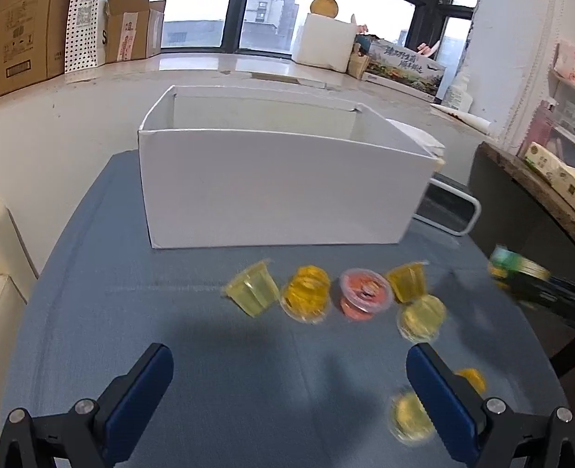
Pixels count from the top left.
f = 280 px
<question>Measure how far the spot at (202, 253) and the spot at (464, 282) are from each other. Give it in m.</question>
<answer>~0.308 meters</answer>
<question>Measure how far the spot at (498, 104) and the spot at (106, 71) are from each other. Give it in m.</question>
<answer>~1.002 meters</answer>
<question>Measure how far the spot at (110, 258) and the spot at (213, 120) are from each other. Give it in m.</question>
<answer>~0.244 meters</answer>
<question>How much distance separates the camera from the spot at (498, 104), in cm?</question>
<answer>Approximately 59.8 centimeters.</answer>
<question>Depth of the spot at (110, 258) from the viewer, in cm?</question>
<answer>Its depth is about 23.7 centimeters.</answer>
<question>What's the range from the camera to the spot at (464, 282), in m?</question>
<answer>Looks like 0.303 meters.</answer>
